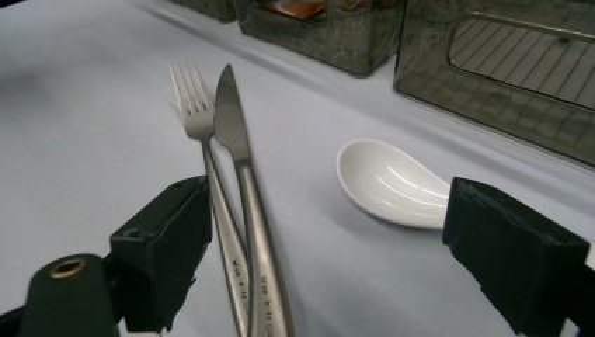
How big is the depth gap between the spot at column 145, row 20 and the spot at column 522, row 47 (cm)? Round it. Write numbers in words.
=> eleven centimetres
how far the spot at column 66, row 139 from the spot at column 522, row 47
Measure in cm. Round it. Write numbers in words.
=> thirty-five centimetres
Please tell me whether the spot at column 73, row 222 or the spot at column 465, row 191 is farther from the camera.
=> the spot at column 73, row 222
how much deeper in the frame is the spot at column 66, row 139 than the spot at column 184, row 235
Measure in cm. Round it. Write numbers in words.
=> fourteen centimetres
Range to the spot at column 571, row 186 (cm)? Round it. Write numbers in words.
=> fifteen centimetres
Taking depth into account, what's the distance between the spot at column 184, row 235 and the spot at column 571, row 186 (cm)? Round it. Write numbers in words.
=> eighteen centimetres
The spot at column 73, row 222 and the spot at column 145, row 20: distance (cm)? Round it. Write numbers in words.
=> twenty-seven centimetres
